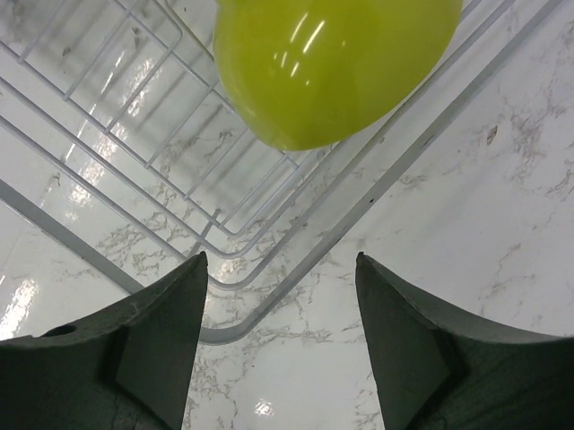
depth at the spot at pixel (444, 114) (centimetres)	24.2
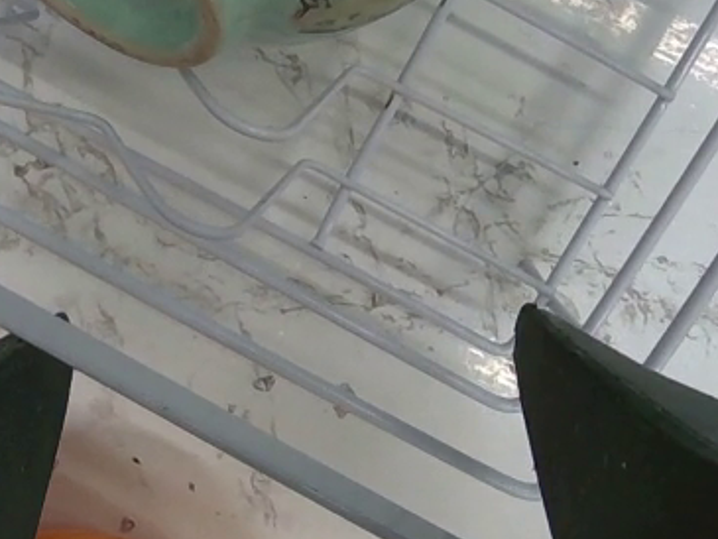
depth at the spot at pixel (140, 372) (centimetres)	24.5
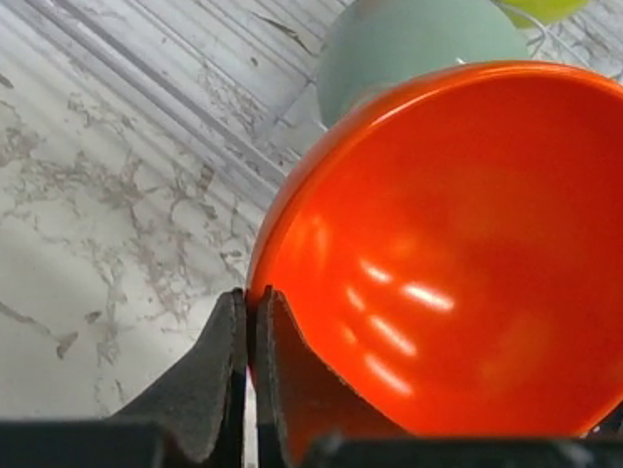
depth at the spot at pixel (223, 361) (centimetres)	10.0
